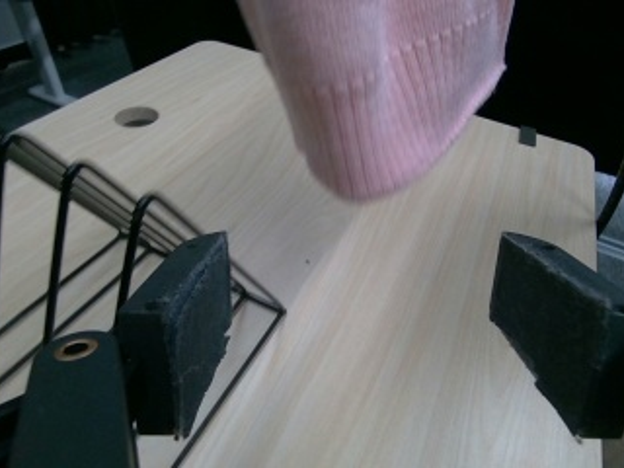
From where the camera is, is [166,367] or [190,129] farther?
[190,129]

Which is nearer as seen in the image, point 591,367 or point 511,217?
point 591,367

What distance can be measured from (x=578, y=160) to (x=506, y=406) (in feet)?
1.20

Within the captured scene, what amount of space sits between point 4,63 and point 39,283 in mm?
2244

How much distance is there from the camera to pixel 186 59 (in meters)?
0.63

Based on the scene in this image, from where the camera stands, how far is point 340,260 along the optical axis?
36.7 cm

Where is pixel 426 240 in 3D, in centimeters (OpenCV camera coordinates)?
(10.6, 0.6, 39.1)

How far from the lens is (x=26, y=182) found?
411 mm

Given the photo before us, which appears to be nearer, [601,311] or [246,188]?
[601,311]

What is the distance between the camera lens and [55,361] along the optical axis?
6.2cm

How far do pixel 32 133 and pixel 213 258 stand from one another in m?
0.49

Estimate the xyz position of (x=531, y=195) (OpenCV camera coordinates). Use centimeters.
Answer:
(23.9, -4.1, 45.1)

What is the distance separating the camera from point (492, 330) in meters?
0.33

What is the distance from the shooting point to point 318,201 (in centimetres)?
42.0

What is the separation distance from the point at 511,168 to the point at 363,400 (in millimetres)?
343

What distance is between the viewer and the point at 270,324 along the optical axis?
0.32m

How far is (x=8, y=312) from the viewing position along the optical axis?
0.31m

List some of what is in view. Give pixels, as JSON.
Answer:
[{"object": "wire rack", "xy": [30, 242]}]
